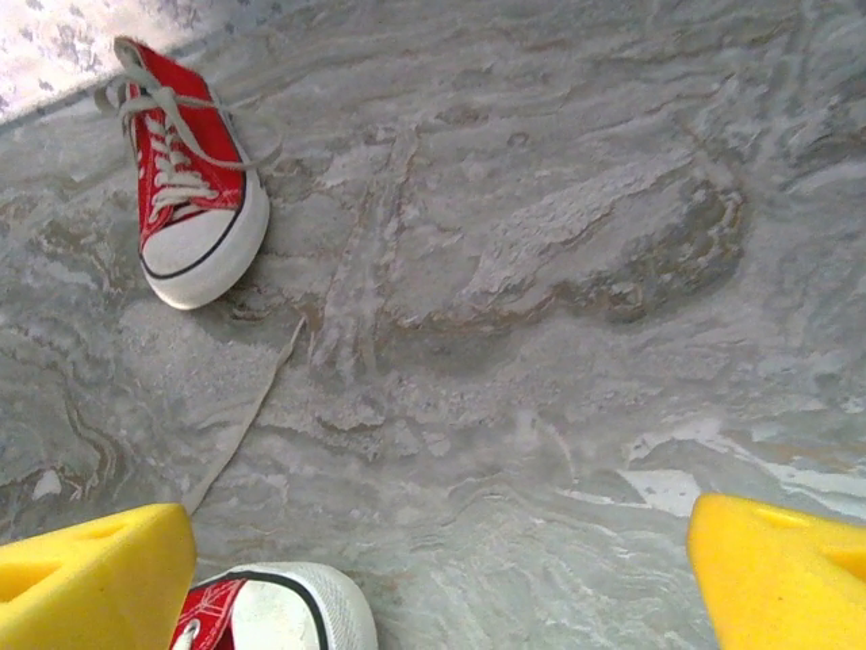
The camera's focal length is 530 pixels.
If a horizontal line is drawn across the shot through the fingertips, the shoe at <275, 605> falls below it.
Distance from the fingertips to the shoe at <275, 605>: 161 millimetres.
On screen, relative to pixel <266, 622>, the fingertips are higher.
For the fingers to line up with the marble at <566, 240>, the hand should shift 76 millimetres to the right.
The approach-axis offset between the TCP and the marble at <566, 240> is 229 millimetres.
